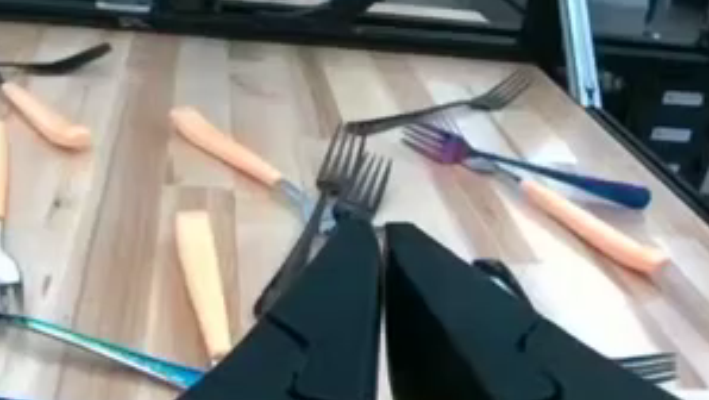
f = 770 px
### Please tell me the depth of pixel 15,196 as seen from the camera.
43.2 cm or so.

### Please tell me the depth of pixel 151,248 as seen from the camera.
41.2 cm or so.

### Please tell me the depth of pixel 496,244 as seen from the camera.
47.1 cm or so.

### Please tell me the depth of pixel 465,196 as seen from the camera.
51.7 cm or so.

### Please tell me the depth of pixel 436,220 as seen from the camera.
48.6 cm or so.

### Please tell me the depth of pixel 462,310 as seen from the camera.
7.8 cm or so.

